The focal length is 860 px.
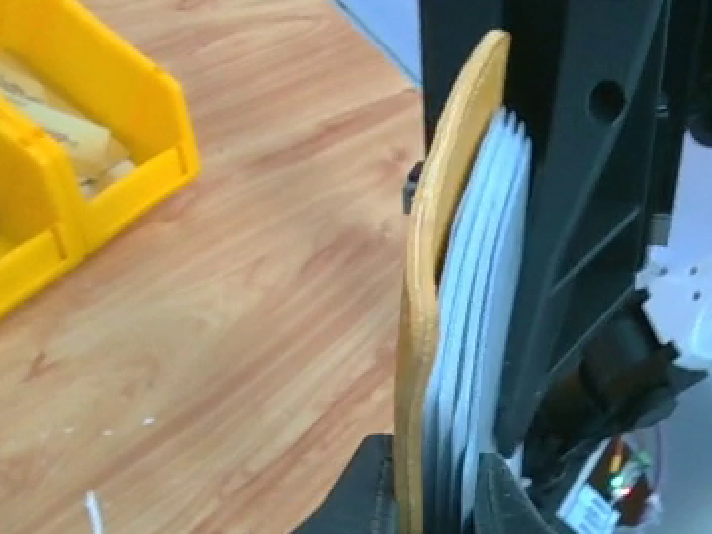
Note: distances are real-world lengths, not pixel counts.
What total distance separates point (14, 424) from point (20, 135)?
0.163 meters

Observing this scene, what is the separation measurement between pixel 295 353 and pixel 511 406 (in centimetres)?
44.0

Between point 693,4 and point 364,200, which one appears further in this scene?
point 364,200

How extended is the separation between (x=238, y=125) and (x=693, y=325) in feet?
1.303

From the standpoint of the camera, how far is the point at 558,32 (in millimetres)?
197

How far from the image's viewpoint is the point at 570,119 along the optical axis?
0.189m

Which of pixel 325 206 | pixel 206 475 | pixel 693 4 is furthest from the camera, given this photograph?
pixel 325 206

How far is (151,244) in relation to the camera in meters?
0.614

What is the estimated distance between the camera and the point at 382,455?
0.433 ft

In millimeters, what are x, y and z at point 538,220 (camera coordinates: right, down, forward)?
(41, -10, 188)

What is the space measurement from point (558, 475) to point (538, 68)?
51.3cm

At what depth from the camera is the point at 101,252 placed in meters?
0.589

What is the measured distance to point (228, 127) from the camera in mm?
725

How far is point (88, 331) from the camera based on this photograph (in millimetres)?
548

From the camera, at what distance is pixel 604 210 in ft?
0.698

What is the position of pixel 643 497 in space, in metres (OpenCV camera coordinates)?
(0.243, 0.193, 0.685)

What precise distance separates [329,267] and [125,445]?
23.0cm

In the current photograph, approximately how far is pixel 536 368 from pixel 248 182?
1.721 feet

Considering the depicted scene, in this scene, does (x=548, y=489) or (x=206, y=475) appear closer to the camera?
(x=206, y=475)

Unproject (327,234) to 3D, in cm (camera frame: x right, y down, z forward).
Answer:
(-2.1, -2.5, 70.3)

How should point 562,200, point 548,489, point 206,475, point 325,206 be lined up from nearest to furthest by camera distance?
point 562,200, point 206,475, point 548,489, point 325,206

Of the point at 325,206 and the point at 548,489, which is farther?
the point at 325,206

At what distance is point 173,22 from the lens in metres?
0.769
